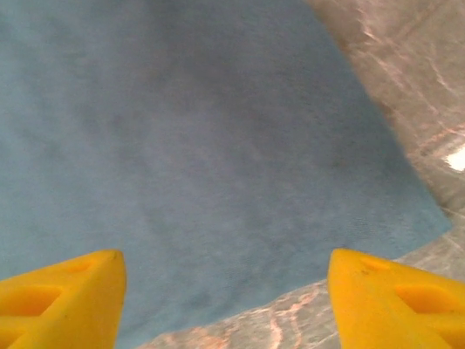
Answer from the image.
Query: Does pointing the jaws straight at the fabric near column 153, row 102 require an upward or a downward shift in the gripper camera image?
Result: Up.
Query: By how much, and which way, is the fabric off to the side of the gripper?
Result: Left: 2.8 cm.
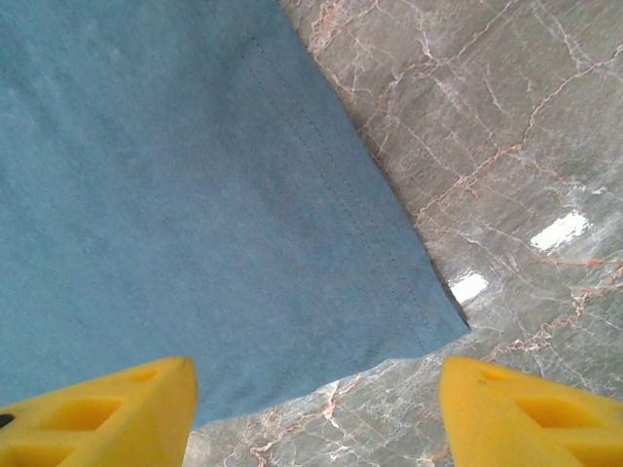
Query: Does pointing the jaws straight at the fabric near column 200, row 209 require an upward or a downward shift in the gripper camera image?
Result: Up.
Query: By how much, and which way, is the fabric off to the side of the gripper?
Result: Left: 4.6 cm.
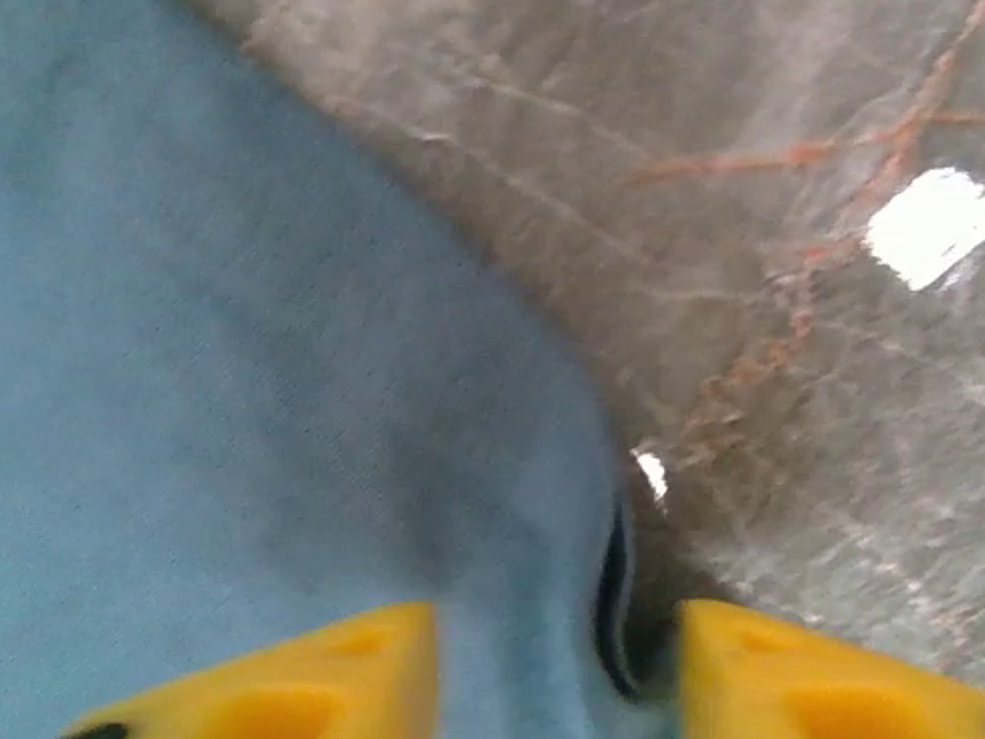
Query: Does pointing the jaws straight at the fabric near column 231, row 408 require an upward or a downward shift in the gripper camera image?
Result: Up.
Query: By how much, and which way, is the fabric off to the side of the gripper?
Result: Left: 4.1 cm.
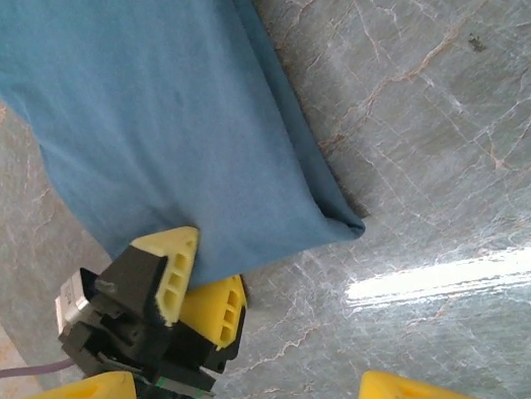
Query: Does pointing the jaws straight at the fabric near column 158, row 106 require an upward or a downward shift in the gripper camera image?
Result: Up.
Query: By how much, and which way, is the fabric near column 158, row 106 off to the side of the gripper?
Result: Left: 4.9 cm.
